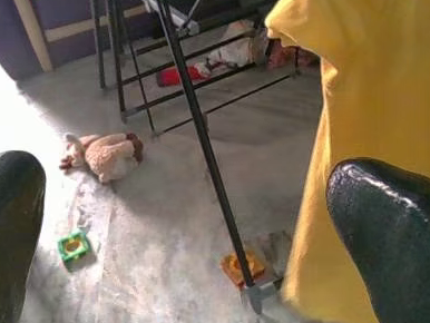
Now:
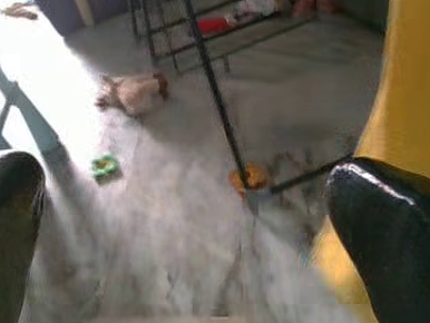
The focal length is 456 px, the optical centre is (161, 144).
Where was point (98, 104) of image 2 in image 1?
[62, 166]
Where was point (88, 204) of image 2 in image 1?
[58, 299]
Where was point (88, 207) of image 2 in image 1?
[58, 303]
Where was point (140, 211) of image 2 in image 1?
[122, 307]
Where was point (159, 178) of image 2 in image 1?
[140, 263]
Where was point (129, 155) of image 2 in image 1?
[103, 232]
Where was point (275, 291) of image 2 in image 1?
out of view
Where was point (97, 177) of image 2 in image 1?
[66, 262]
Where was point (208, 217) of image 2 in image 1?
[204, 316]
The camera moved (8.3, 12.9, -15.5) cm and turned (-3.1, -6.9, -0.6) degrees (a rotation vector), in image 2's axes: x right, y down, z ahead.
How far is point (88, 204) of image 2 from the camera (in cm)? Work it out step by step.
Match in image 1: (58, 299)
Lens distortion: small
Corrected for the turn = (58, 299) rotated by (3.1, 6.9, 0.6) degrees = (114, 268)
Disparity in y = 268 - 204 = 64 px
Pixels from centre = 268 - 144 = 124 px
Depth = (focal length × move down - pixels from centre × move ahead) / disparity = (456 × 12.9 - 124 × (-15.5)) / 64 = (5882.4 - (-1922)) / 64 = 7804.4 / 64 = 121.9 cm
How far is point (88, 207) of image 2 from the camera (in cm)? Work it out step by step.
Match in image 1: (58, 303)
Lens distortion: small
Corrected for the turn = (58, 303) rotated by (3.1, 6.9, 0.6) degrees = (114, 272)
Disparity in y = 272 - 207 = 65 px
Pixels from centre = 272 - 144 = 128 px
Depth = (focal length × move down - pixels from centre × move ahead) / disparity = (456 × 12.9 - 128 × (-15.5)) / 65 = (5882.4 - (-1984)) / 65 = 7866.4 / 65 = 121.0 cm
